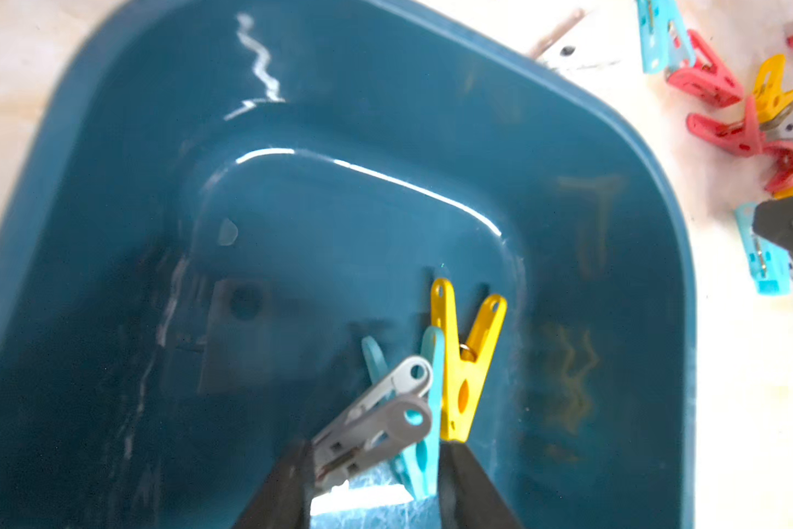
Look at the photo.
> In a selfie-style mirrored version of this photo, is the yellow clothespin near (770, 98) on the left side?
yes
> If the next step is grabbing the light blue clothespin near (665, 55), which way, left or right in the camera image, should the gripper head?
right
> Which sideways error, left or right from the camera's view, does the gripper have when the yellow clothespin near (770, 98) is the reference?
left
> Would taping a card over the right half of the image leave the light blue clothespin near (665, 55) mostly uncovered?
no
